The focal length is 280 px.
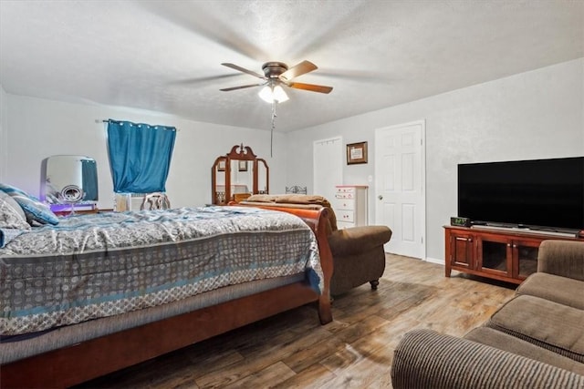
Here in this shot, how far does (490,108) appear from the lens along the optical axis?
136 inches

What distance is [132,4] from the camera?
1.97m

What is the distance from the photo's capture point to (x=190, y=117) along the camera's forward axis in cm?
512

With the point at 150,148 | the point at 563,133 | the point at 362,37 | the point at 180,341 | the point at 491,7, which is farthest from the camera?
the point at 150,148

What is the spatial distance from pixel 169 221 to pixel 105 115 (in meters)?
3.73

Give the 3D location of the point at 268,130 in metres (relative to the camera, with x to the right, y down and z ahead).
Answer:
(-0.53, -1.45, 6.32)

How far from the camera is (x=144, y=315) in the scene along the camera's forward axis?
147 cm

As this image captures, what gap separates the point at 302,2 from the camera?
195 cm

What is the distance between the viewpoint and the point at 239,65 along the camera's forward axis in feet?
9.77

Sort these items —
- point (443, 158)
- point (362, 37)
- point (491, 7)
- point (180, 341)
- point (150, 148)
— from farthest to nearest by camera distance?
1. point (150, 148)
2. point (443, 158)
3. point (362, 37)
4. point (491, 7)
5. point (180, 341)

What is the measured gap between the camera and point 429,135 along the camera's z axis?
13.3ft

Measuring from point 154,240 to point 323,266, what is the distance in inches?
50.3

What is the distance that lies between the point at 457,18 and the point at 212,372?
3.04 metres

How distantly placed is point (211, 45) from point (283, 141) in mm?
4131

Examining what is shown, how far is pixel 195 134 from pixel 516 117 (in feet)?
16.3

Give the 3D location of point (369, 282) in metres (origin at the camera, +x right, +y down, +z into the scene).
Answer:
(0.86, 0.98, 3.09)

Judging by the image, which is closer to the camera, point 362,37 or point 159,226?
point 159,226

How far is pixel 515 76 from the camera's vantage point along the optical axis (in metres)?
3.25

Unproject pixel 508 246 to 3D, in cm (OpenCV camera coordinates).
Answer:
(227, 54, 291)

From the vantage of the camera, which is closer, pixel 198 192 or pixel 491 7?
pixel 491 7

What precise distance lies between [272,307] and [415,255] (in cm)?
307

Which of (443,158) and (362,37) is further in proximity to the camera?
(443,158)

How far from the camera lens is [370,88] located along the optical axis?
367 cm
